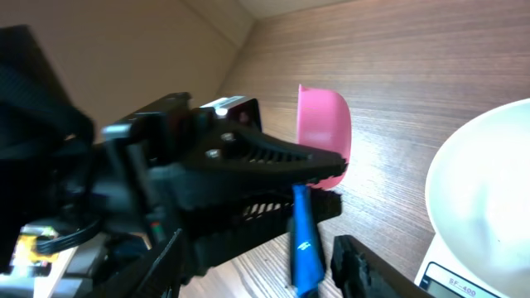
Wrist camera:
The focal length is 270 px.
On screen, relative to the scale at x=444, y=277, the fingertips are higher.
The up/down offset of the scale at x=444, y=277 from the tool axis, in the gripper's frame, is 17.2 cm down.
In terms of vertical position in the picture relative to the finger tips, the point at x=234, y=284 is further down.
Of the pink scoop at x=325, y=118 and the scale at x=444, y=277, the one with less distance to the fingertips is the pink scoop.
